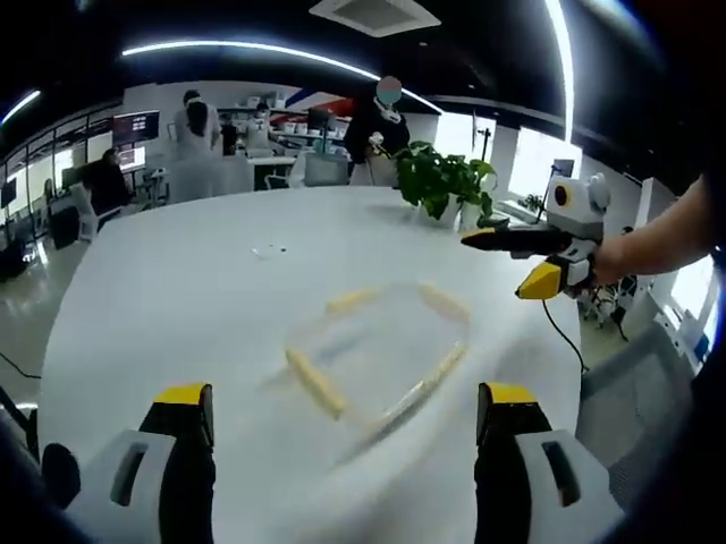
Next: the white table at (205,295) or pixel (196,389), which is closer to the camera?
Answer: pixel (196,389)
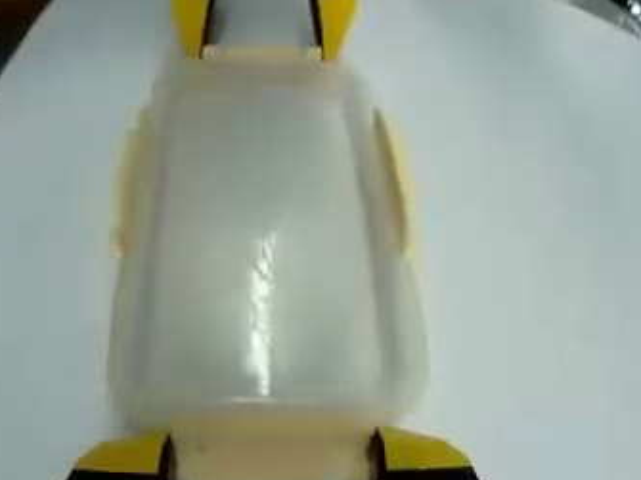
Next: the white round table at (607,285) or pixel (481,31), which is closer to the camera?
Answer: white round table at (607,285)
